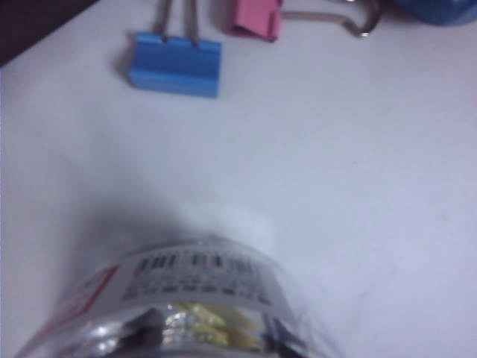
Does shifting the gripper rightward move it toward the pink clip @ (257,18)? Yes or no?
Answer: yes
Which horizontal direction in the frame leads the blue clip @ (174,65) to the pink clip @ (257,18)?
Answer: right
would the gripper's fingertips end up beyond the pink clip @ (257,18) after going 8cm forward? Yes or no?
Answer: yes
